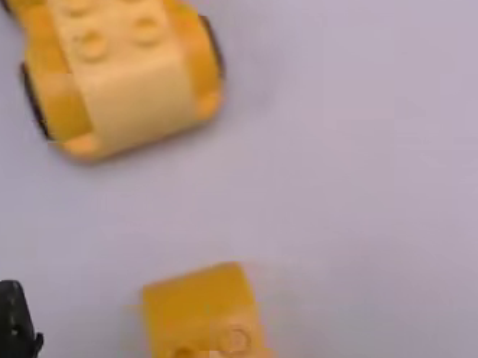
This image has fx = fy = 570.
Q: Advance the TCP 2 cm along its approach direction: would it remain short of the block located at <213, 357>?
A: yes
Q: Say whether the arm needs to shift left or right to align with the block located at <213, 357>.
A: left
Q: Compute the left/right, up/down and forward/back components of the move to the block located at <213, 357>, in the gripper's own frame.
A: left: 2.6 cm, down: 5.8 cm and forward: 3.9 cm
